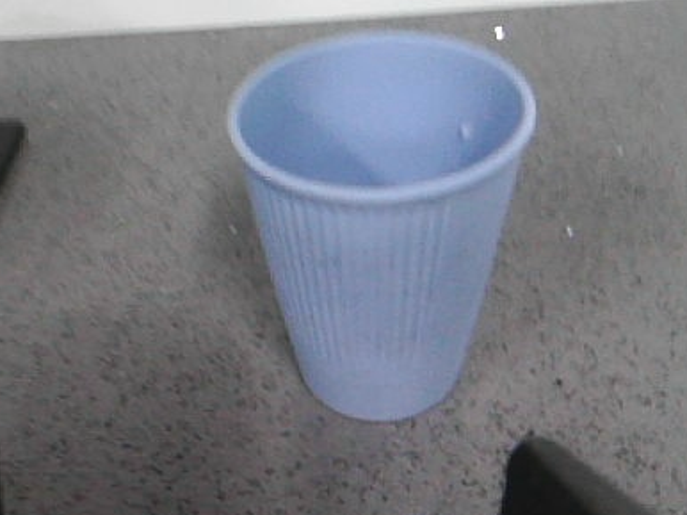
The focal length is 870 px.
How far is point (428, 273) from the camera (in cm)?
22.7
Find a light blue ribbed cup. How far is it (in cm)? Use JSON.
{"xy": [381, 232], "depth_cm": 21.2}
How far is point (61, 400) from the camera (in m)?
0.309
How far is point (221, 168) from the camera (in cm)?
40.4
